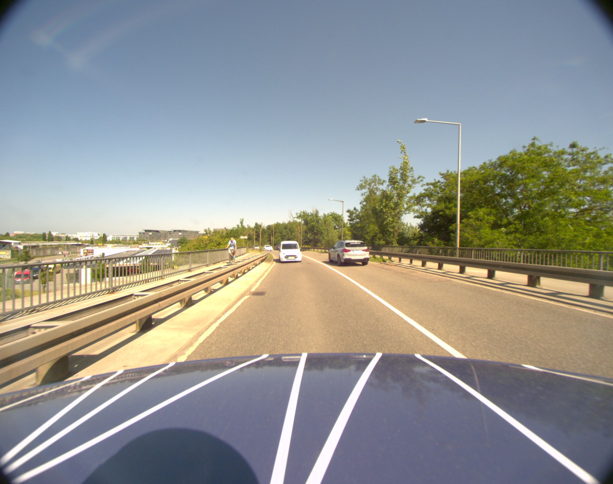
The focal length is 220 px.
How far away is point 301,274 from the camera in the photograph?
11653 mm

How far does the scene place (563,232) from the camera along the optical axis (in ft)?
38.5

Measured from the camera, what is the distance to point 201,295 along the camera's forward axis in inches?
197

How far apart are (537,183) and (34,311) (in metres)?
21.8

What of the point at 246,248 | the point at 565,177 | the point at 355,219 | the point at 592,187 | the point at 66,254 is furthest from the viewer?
the point at 66,254

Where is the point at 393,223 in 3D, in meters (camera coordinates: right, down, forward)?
(8.22, -1.73, 20.87)

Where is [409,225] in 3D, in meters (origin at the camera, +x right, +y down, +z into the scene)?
(30.98, -4.92, 66.31)

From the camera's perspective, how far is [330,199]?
3691cm

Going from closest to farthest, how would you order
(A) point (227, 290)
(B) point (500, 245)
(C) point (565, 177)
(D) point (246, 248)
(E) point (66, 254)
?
(A) point (227, 290)
(B) point (500, 245)
(C) point (565, 177)
(D) point (246, 248)
(E) point (66, 254)

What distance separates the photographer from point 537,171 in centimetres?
1474

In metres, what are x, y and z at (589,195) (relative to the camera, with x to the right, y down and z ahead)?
(15.59, -2.53, 12.24)

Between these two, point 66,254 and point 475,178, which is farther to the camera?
point 66,254

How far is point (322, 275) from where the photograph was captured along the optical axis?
10838mm

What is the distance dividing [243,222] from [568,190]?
68681 millimetres

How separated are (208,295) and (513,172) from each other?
1794 centimetres

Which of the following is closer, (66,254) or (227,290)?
(227,290)

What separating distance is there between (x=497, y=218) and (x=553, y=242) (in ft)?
10.3

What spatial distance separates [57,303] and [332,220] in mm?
62332

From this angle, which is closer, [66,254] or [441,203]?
[441,203]

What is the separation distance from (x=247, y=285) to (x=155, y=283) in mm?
3518

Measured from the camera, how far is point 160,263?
834 cm

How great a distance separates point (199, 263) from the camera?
11.8 meters

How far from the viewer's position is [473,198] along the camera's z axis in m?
18.3
